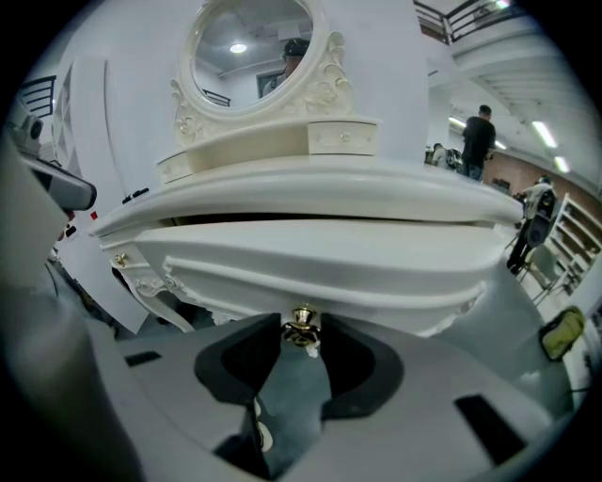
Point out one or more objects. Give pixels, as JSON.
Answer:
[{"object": "carved table leg", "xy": [155, 288]}]

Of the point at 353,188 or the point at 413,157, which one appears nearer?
the point at 353,188

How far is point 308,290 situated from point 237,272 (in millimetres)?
49

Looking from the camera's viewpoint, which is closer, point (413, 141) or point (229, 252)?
point (229, 252)

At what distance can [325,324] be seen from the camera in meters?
0.083

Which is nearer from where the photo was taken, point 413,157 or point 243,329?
point 243,329

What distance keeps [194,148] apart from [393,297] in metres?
0.548

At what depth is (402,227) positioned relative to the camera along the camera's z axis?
0.082m

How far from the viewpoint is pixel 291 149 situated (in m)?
0.384

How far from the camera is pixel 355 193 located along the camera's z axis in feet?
0.239

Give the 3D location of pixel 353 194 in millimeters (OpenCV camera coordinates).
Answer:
(27, -26, 73)

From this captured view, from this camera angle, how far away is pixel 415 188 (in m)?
0.065

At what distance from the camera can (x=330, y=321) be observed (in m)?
0.083

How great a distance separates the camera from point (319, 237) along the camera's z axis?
0.080 m

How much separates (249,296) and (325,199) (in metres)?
0.087

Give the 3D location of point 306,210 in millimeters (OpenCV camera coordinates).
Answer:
(2, -21, 91)

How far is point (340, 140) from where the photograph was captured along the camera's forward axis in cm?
28.6

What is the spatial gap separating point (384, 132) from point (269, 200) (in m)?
0.535
